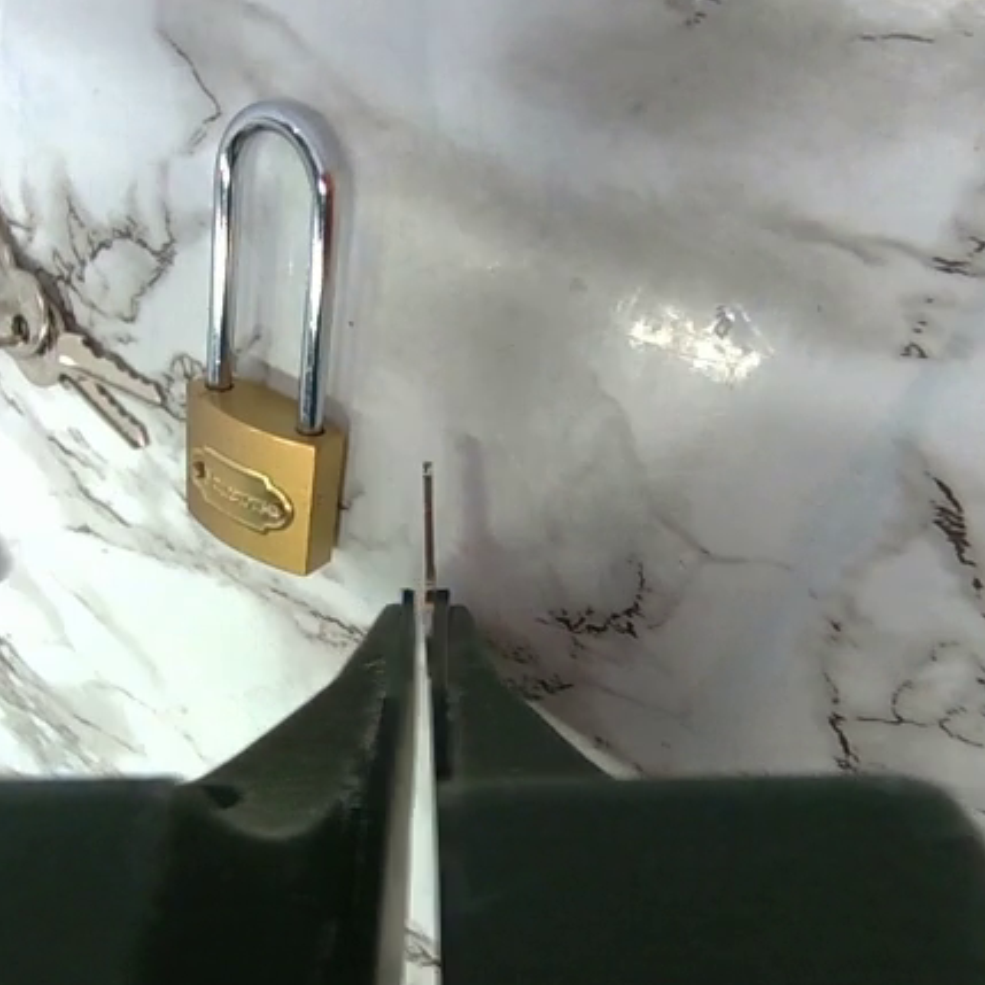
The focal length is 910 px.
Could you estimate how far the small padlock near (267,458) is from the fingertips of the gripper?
39 millimetres.
